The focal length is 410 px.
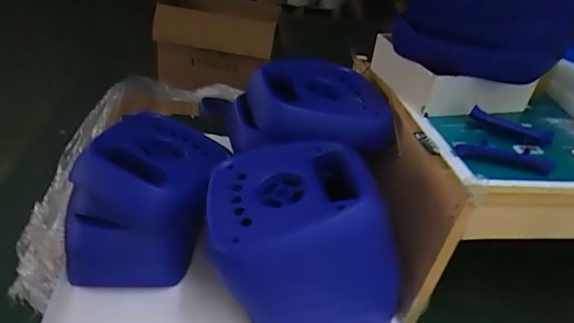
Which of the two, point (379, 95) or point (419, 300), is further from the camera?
point (379, 95)

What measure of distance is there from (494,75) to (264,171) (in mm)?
274

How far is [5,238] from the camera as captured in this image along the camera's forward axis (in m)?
1.995

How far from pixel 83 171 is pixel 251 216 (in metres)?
0.198

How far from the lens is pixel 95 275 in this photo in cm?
45.1

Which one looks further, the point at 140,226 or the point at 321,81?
the point at 321,81

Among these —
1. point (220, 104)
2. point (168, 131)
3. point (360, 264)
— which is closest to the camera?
point (360, 264)

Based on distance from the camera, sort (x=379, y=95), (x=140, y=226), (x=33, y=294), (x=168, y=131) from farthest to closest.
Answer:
(x=33, y=294) > (x=379, y=95) > (x=168, y=131) > (x=140, y=226)

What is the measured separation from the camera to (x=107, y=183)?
433 mm

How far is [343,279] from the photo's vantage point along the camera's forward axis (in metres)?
0.403

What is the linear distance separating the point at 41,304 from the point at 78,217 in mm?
881

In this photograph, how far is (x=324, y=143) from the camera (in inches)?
18.17

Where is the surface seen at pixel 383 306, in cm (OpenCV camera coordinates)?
(10.2, 15.5, 44.2)

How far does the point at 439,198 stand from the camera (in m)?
0.452

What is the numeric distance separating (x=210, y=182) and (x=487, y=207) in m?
0.273

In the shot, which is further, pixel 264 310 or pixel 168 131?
pixel 168 131

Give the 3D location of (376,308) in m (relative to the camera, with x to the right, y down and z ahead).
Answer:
(0.095, 0.156, 0.439)

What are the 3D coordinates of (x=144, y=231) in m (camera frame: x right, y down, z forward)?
(-0.158, 0.077, 0.444)

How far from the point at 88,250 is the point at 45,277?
84.7 centimetres

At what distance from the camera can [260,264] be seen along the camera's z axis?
1.254 feet

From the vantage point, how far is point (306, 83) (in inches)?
22.72

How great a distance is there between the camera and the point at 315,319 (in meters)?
0.425

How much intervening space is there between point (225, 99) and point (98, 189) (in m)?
1.740
